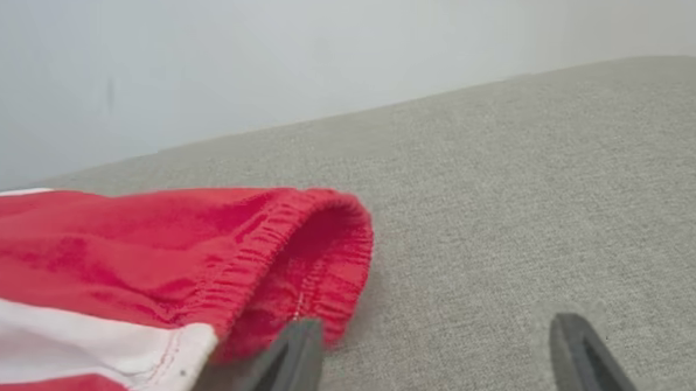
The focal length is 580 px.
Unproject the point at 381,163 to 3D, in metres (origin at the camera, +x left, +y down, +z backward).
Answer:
(-0.017, -0.015, -0.290)

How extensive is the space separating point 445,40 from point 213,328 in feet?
1.359

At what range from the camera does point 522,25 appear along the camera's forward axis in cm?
51.2

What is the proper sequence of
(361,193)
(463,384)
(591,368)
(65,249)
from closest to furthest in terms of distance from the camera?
(591,368) < (463,384) < (65,249) < (361,193)

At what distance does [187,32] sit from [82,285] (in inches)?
14.54

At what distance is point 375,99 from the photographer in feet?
1.763

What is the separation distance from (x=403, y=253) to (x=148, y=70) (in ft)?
1.233

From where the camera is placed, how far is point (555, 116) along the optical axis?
0.312 m

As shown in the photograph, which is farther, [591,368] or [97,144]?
[97,144]

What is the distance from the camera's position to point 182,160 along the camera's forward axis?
0.336 m

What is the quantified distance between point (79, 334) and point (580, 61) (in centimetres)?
48.2

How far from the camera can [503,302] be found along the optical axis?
0.600 feet

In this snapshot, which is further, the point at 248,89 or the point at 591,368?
the point at 248,89

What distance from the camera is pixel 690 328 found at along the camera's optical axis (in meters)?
0.159

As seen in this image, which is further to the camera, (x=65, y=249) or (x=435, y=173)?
(x=435, y=173)

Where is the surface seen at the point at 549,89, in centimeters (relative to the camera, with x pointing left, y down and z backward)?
(-12.2, -6.5, -35.1)

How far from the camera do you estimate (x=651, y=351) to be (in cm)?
15.3

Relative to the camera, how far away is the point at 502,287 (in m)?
0.190

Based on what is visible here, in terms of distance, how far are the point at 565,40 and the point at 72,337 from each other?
0.474m

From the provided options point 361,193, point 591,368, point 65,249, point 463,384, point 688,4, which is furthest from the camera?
point 688,4

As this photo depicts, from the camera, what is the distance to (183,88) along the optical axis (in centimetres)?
53.3

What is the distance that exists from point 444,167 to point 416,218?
4.7 cm

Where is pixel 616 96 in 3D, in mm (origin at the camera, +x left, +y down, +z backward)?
(-155, -59, -328)
